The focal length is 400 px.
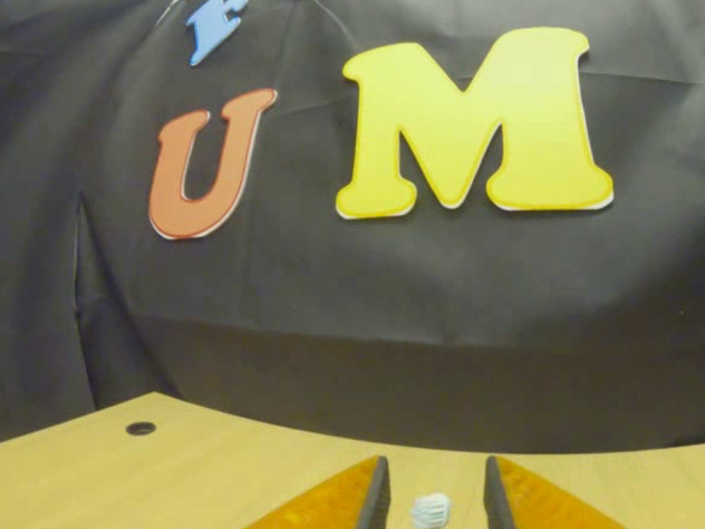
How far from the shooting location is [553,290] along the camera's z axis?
376 mm

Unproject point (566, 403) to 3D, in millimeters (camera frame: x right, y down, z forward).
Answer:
(239, 181, 363)

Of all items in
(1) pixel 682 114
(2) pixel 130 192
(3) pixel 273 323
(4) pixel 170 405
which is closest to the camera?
(1) pixel 682 114

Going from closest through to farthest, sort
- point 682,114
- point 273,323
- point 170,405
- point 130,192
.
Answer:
point 682,114 < point 273,323 < point 170,405 < point 130,192

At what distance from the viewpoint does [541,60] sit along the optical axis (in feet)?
1.300

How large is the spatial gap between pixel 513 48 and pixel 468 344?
44.9 centimetres

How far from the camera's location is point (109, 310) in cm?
71.9

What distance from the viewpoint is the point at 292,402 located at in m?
0.524

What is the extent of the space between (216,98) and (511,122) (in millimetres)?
547

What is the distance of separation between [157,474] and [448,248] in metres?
0.503

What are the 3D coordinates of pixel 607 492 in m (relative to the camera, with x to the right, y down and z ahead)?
(0.255, 0.274, 0.271)

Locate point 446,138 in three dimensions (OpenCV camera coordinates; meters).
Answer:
(0.110, -0.182, 0.452)

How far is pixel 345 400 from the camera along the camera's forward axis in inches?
19.22

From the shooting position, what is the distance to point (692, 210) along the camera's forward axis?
0.298 meters

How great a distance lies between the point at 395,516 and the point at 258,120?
655mm

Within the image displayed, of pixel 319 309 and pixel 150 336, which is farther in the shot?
pixel 150 336

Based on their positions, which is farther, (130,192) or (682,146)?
(130,192)

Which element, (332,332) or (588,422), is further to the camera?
(332,332)

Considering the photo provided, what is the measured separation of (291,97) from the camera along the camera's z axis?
572mm

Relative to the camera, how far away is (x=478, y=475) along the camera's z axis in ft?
1.214

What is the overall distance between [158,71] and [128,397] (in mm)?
850

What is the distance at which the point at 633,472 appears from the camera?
289 millimetres

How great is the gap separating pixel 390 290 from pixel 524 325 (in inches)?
6.56
